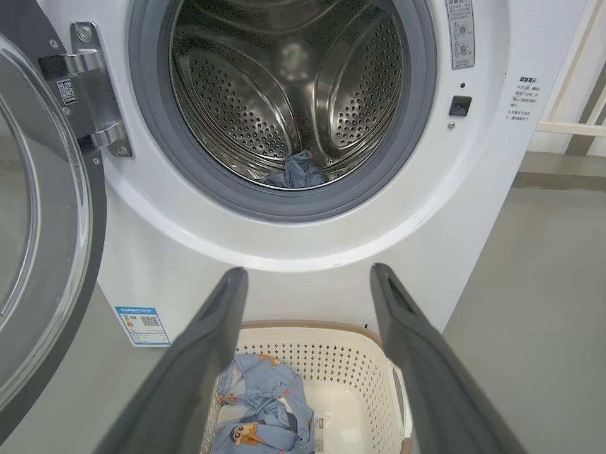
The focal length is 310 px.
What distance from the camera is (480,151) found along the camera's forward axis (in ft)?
1.170

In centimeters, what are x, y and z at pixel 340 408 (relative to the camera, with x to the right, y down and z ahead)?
(6.2, 29.9, 50.9)

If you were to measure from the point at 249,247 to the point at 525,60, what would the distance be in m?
0.403

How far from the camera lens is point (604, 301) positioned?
2.312ft

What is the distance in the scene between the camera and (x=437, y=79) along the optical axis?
0.329m

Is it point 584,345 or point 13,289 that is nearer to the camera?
point 13,289

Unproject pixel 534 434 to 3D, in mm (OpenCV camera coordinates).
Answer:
(371, 334, 469)

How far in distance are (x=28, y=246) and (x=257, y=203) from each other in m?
0.239

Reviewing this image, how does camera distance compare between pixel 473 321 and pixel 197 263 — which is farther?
pixel 473 321

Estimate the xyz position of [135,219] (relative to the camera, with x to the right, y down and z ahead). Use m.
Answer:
(-0.215, -0.009, 0.408)

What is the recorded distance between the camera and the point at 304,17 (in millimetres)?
545

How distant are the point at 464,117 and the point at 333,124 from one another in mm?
356

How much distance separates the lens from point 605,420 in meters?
0.482

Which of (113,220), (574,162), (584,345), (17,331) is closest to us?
(17,331)

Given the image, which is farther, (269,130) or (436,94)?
(269,130)

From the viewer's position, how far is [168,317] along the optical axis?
52.3 centimetres

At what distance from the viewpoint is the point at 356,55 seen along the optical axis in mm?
585

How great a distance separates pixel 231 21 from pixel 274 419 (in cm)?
68.0

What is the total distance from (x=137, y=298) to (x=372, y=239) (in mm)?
374

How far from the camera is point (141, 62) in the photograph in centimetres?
31.5

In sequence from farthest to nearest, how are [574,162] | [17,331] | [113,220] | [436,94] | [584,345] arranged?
1. [574,162]
2. [584,345]
3. [113,220]
4. [436,94]
5. [17,331]

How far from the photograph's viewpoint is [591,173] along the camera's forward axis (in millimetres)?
1203

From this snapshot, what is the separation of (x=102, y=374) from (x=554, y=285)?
1020mm
